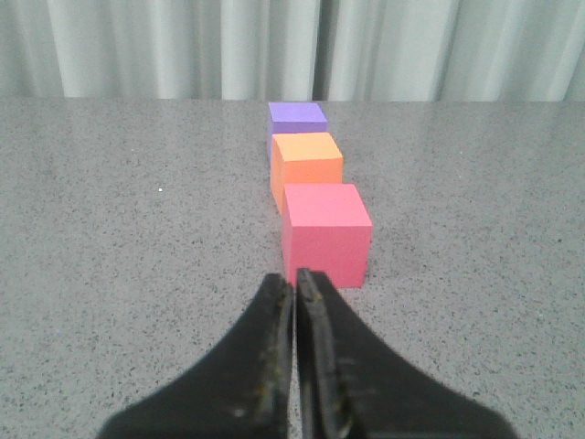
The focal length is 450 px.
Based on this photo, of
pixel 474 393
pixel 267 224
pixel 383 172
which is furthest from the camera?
pixel 383 172

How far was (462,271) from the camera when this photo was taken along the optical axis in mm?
377

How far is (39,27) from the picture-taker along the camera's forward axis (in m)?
0.630

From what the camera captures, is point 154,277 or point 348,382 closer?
point 348,382

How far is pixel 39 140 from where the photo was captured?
53.7 centimetres

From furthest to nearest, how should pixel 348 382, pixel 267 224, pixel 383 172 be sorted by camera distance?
1. pixel 383 172
2. pixel 267 224
3. pixel 348 382

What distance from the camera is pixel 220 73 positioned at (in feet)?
2.278

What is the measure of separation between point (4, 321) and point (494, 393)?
32.2 centimetres

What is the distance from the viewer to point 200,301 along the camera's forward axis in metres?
0.329

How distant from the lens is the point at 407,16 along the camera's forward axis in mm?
706

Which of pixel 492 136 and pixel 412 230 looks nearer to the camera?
pixel 412 230

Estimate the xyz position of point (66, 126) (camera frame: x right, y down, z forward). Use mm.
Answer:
(-289, -92, 575)

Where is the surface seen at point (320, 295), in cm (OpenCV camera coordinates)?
(0.6, 2.2, 10.2)

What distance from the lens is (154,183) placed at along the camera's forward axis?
469 millimetres

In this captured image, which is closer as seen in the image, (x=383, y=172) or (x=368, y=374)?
(x=368, y=374)

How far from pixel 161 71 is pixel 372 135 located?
1.067 feet

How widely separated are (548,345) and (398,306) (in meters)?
0.104

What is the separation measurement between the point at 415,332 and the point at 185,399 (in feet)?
0.930

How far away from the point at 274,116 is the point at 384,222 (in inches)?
6.57

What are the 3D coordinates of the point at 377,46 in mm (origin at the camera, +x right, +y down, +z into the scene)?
(139, -251, 740)

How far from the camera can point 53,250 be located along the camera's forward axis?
36.9cm

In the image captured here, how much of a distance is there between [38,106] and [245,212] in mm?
387

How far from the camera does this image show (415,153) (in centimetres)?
57.1
